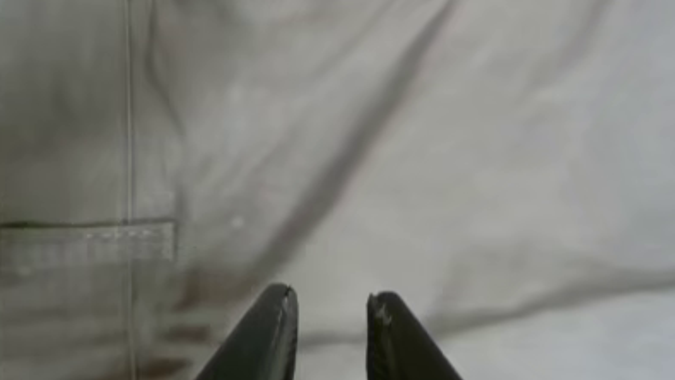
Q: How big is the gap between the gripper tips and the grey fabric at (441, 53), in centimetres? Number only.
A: 12.2
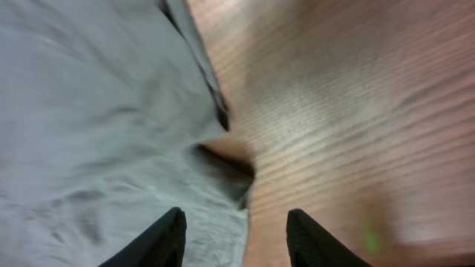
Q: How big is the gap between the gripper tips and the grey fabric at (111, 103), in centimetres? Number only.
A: 13.7
